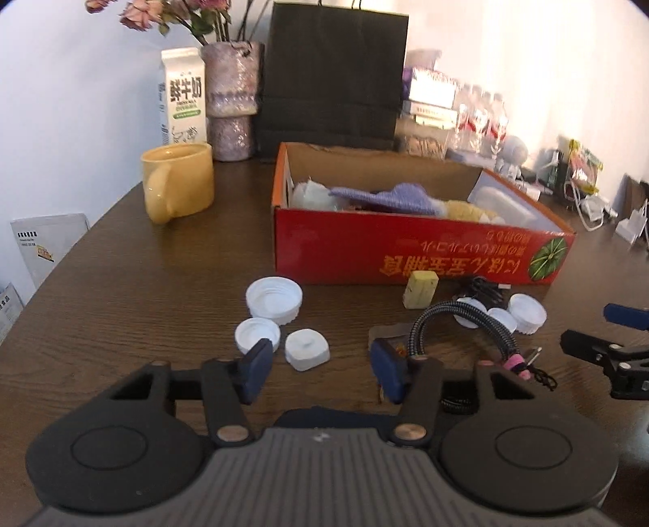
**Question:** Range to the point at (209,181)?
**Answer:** 36.0 centimeters

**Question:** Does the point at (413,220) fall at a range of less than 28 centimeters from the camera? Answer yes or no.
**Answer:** yes

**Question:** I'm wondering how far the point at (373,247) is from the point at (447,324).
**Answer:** 8.8 centimeters

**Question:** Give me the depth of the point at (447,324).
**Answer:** 23.1 centimeters

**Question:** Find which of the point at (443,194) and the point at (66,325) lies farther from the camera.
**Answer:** the point at (443,194)

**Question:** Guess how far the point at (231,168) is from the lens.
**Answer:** 52.2 centimeters

